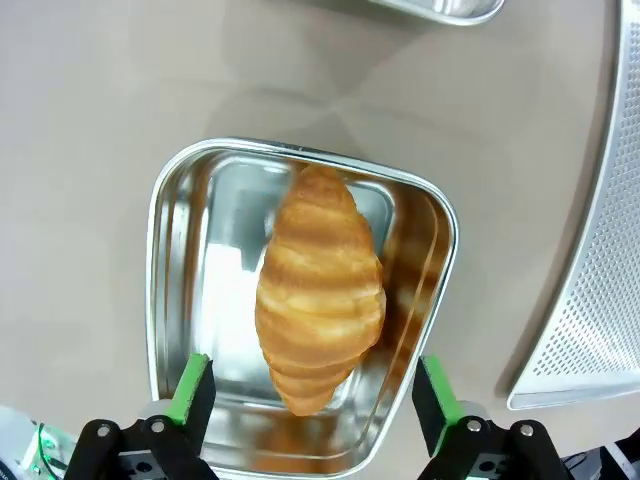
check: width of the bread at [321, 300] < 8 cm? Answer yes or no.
Yes
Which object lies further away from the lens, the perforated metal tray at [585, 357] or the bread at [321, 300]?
The perforated metal tray is deeper.
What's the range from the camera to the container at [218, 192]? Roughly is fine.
Approximately 18 cm.
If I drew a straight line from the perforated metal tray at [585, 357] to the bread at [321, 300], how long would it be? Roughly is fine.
Best guess: 27 cm.
